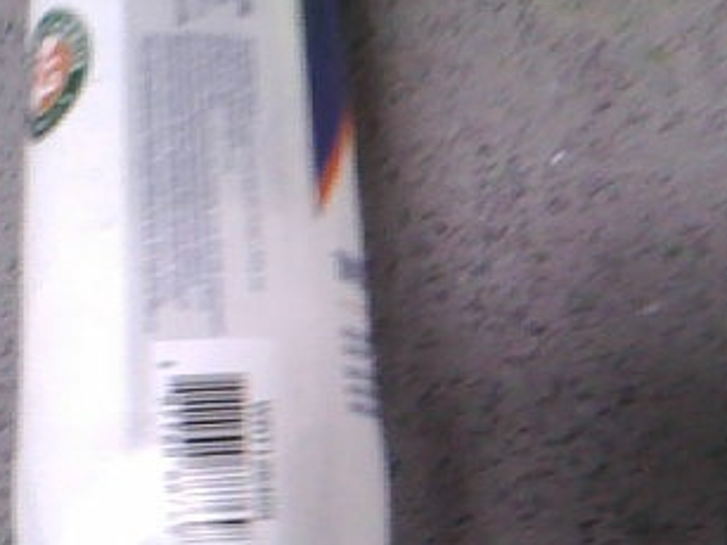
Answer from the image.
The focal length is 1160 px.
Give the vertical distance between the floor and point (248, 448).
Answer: It's 7 cm up.
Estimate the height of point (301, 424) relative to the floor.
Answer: Its height is 6 cm.
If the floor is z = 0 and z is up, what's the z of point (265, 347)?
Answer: Its height is 6 cm.
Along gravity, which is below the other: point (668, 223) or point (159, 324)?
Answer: It's point (668, 223).
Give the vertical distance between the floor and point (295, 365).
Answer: It's 6 cm up.
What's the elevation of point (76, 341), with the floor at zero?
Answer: Its height is 7 cm.
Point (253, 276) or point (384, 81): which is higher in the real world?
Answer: It's point (253, 276).
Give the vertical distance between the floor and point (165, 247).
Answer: It's 7 cm up.
